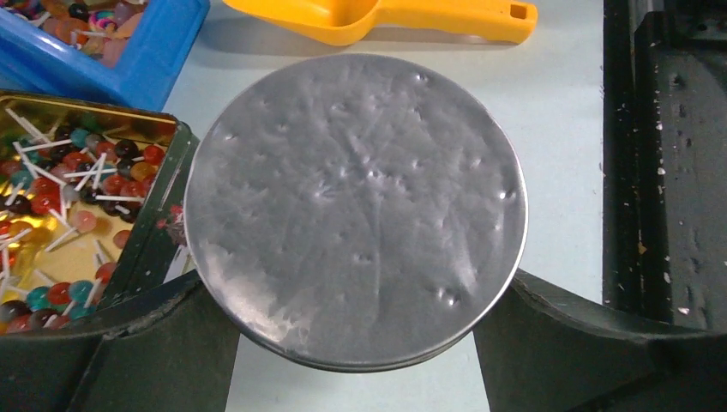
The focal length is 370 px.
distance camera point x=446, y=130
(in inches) 3.8 inches
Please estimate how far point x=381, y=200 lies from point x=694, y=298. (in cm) 21.3 centimetres
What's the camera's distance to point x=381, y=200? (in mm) 88 millimetres
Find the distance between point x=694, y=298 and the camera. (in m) 0.198 metres
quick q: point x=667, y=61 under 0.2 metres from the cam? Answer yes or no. no
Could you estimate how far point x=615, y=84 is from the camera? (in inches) 10.2 inches
